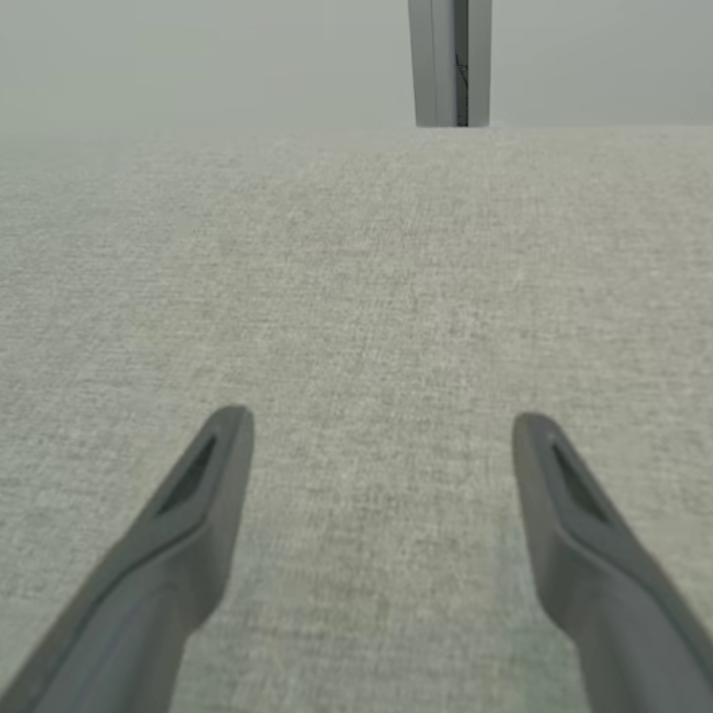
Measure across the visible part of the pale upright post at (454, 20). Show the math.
True size ≈ 6.4 cm
Edge pixels: (408, 20), (490, 20)
Size in pixels = 490 - 408 = 82 px
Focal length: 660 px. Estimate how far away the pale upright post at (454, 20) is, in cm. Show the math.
Depth = focal length · true size / size in pixels = 660 · 6.4 / 82 = 51.5 cm
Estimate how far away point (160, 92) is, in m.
0.592
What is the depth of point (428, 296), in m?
0.172
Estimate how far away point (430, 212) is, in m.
0.209
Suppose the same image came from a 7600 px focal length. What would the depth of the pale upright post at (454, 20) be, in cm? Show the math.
Depth = focal length · true size / size in pixels = 7600 · 6.4 / 82 = 593.2 cm
